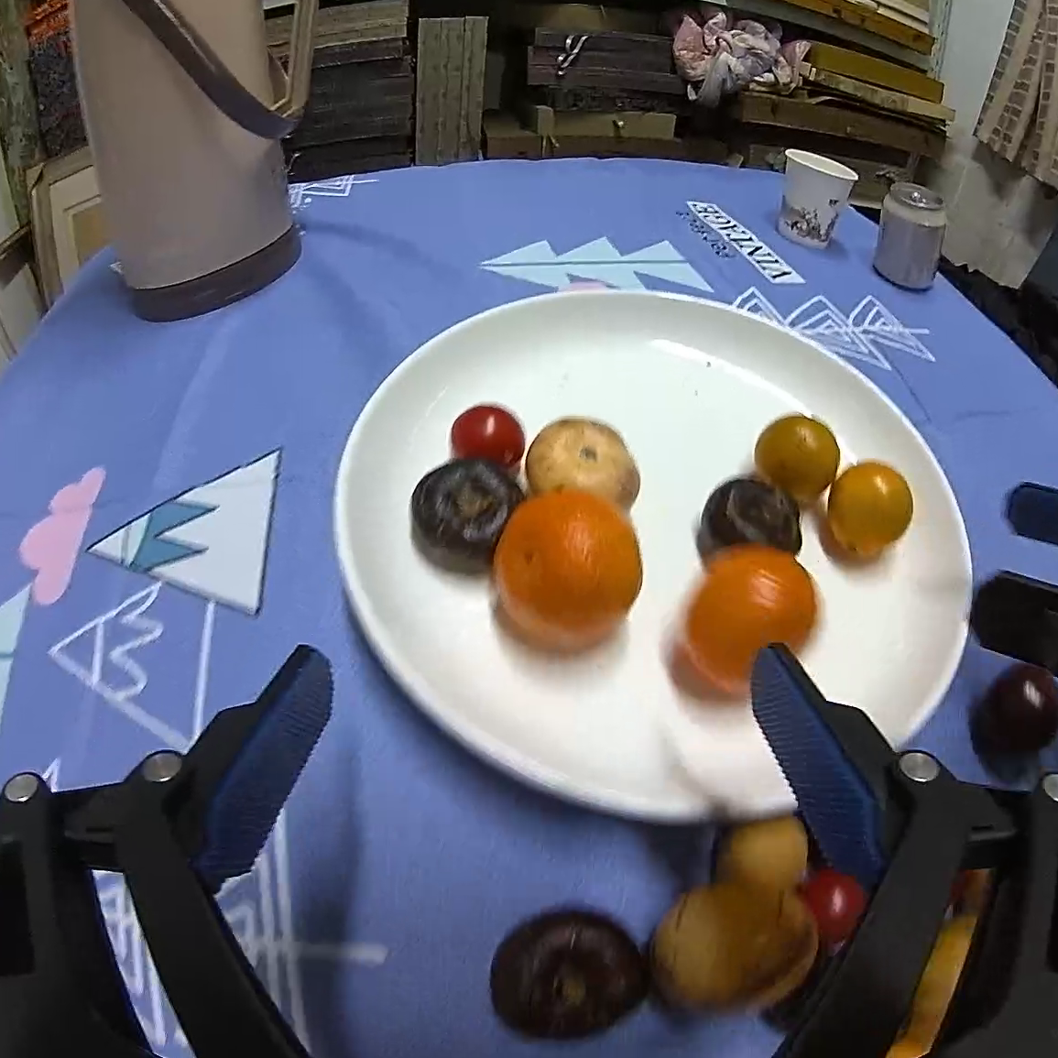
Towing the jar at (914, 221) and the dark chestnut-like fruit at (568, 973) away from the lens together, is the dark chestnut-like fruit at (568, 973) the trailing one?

Yes

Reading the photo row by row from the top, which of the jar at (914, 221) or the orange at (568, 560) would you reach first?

The jar

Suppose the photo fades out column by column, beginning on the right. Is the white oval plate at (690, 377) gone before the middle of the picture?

Yes

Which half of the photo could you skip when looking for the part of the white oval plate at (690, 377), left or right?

Left

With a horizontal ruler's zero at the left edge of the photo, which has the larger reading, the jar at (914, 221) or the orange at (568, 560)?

The jar

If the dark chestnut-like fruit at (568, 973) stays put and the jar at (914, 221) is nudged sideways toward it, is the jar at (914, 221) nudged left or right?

Left

